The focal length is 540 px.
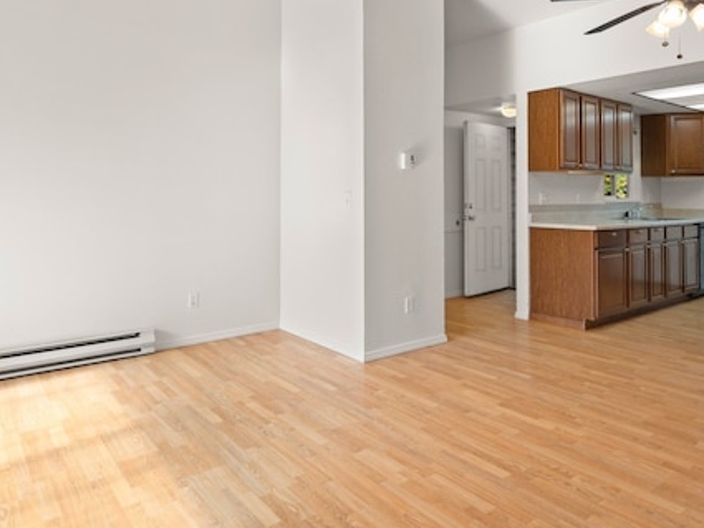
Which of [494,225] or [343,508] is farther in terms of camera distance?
[494,225]

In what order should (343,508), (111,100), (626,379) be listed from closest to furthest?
(343,508), (626,379), (111,100)

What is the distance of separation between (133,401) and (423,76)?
3.15m

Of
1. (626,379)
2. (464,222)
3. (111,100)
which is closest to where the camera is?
(626,379)

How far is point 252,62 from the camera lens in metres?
4.87

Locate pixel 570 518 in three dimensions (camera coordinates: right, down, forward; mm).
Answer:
(847, 976, 2098)

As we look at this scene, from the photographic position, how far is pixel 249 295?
5.07 m

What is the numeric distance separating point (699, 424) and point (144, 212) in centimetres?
417

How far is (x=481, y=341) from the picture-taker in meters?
4.62

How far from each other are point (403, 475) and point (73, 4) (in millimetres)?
4097

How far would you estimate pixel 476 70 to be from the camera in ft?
18.6

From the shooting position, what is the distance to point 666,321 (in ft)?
17.0

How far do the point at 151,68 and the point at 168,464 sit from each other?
3.19 metres

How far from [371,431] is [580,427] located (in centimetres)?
112

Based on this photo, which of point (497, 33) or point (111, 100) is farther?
point (497, 33)

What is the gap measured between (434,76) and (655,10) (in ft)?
5.98

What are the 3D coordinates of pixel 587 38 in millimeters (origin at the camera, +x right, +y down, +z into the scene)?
(2135, -2043, 4589)

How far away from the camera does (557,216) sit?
5.72m

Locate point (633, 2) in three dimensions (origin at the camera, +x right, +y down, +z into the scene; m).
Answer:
(2.34, -2.17, 4.15)

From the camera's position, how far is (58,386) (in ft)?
12.8

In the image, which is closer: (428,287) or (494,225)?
(428,287)

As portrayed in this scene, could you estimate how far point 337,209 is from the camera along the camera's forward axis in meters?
4.34

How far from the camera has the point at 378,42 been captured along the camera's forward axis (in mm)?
3990
